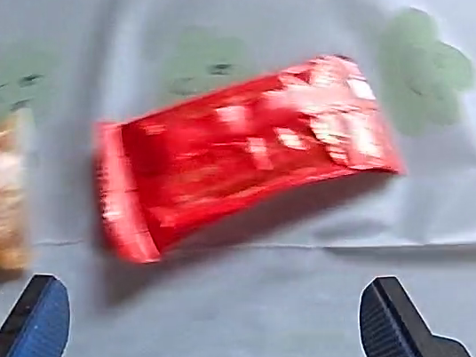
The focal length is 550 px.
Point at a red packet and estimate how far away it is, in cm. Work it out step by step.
Position in the image: (184, 166)
Opposite edges: (99, 201), (377, 108)
Span in the image = sqrt((377 - 99)^2 + (201 - 108)^2) = 293 px
Real span: about 11.8 cm
Depth = focal length * real span / span in the image = 550 * 11.8 / 293 = 22.2 cm
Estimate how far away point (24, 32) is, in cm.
26.7
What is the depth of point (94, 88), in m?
0.244
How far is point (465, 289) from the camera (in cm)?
17.9
